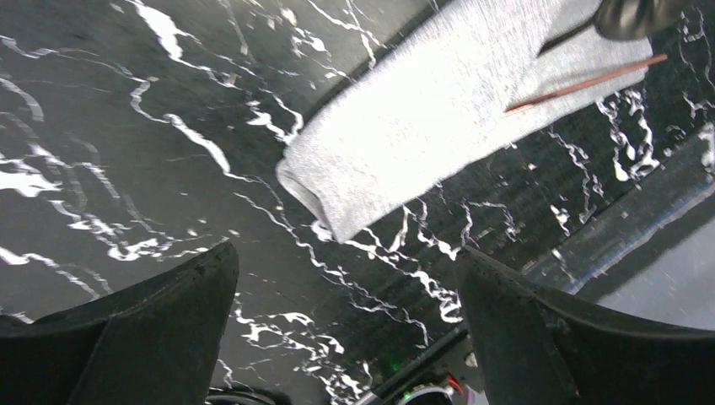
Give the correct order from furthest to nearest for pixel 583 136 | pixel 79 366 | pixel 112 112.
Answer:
pixel 583 136
pixel 112 112
pixel 79 366

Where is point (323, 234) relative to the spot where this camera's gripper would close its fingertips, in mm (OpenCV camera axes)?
(-19, 4, 131)

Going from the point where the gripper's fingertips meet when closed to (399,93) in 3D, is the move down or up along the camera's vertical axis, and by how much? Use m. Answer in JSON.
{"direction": "up", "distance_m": 0.085}

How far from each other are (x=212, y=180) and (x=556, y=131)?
0.26 m

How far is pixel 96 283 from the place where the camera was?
25.5cm

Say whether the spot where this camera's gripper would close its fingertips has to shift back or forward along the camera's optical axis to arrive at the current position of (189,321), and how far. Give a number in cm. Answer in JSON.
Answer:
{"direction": "back", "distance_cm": 4.6}

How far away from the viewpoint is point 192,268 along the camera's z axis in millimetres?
110

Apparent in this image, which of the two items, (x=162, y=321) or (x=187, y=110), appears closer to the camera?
(x=162, y=321)

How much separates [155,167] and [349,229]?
13.3cm

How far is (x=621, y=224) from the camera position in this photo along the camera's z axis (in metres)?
0.36

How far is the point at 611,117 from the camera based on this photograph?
0.964ft

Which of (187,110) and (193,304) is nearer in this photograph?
(193,304)

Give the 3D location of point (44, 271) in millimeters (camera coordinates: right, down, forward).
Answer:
(-206, 44, 242)

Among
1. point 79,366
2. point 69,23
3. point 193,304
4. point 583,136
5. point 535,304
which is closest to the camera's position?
point 79,366

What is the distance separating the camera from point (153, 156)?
22.5 centimetres

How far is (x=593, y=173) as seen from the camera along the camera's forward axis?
1.039 feet

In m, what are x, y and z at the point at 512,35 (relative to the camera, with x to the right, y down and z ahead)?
(0.092, -0.097, 0.206)

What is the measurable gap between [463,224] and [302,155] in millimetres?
155

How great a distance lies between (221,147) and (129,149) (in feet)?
0.17

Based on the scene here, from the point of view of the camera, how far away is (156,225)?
24.6 centimetres

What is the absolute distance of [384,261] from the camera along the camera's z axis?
0.31 metres

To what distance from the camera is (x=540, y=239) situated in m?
0.34

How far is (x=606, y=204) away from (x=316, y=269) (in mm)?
277

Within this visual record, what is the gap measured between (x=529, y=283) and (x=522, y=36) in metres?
0.17

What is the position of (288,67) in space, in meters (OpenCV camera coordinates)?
(-0.037, -0.084, 0.219)

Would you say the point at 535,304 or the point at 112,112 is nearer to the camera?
the point at 535,304

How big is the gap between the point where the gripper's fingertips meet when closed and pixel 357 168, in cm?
9.1
